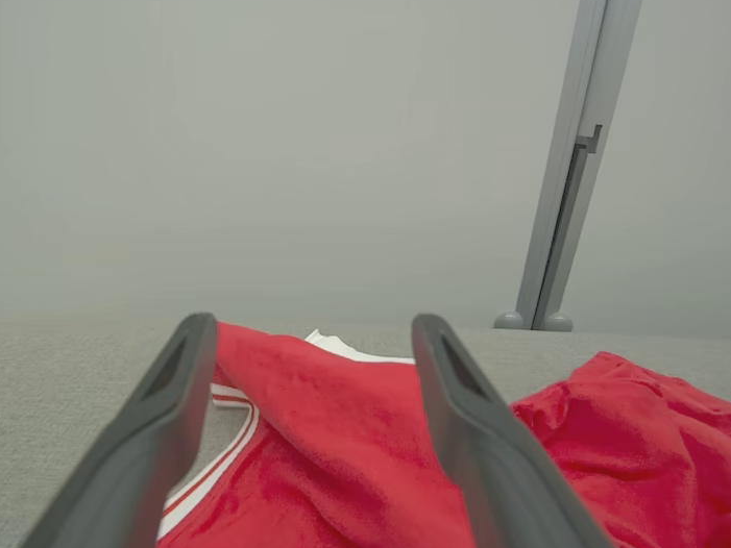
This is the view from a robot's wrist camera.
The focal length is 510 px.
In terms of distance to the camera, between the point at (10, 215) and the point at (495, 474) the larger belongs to the point at (10, 215).
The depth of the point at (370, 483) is 0.211 metres.
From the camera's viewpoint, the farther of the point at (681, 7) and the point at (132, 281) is the point at (132, 281).
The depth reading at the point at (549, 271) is 0.757 metres.
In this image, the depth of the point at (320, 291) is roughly 0.750 metres.
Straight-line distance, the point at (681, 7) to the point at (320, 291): 0.557 metres.
